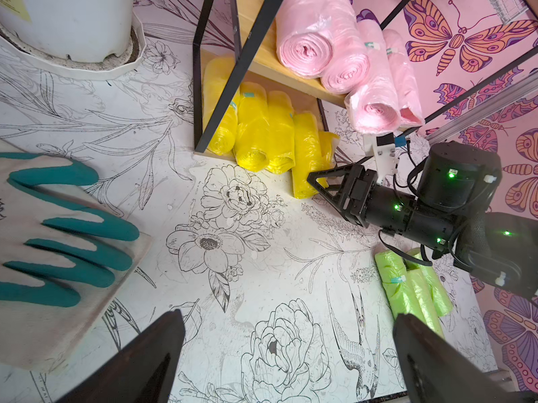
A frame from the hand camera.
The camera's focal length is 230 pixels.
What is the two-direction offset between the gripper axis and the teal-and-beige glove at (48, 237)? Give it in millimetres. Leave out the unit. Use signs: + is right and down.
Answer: [-209, 29]
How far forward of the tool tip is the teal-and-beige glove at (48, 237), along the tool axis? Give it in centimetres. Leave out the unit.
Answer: 9.8
